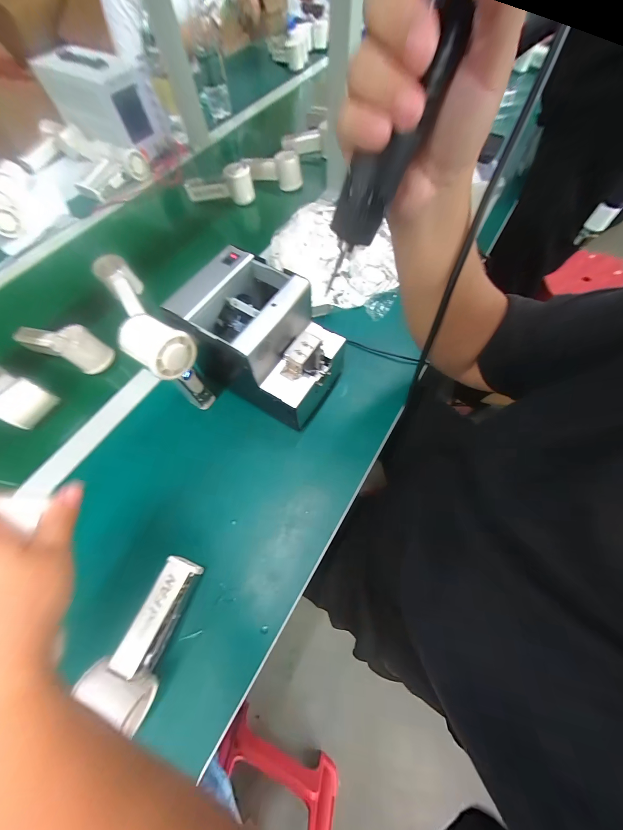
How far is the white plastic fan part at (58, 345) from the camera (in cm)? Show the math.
Endpoints: (21, 327), (110, 366)
True size ≈ 15.7 cm
Apparent size = √((110 − 21)² + (366 − 327)²) = 97 px
Focal length ≈ 270 px
Depth = focal length × true size / apparent size = 270 × 15.7 / 97 = 43.7 cm
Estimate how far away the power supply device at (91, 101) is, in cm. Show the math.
Endpoints: (38, 55), (167, 144)
True size ≈ 37.6 cm
Apparent size = √((167 − 38)² + (144 − 55)²) = 157 px
Depth = focal length × true size / apparent size = 270 × 37.6 / 157 = 64.7 cm
